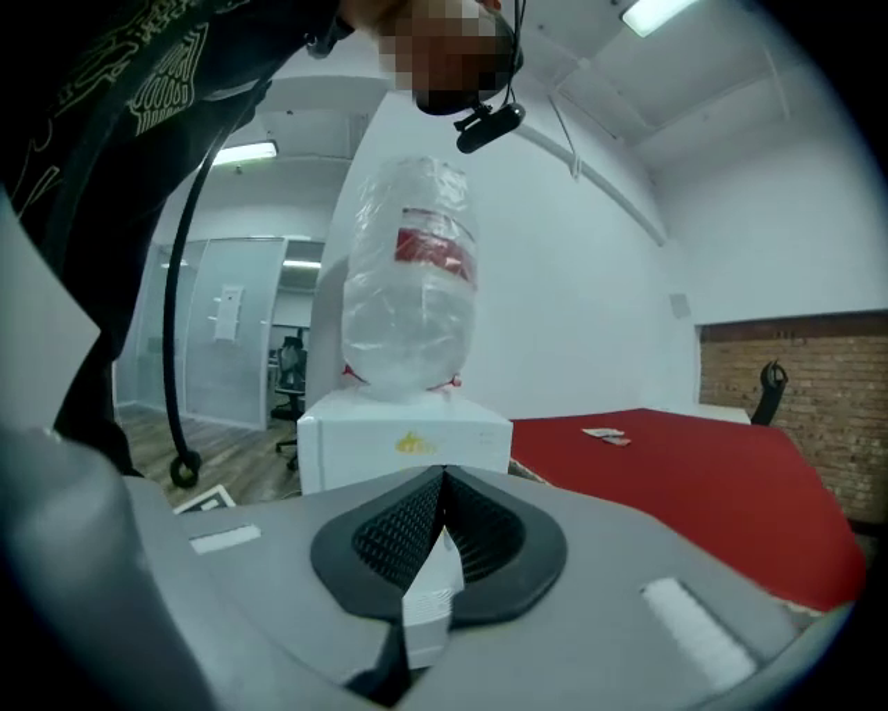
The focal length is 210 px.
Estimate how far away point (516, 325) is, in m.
0.635
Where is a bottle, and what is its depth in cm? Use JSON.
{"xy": [408, 310], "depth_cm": 27.7}
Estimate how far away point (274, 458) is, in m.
1.415
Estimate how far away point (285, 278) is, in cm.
216.6
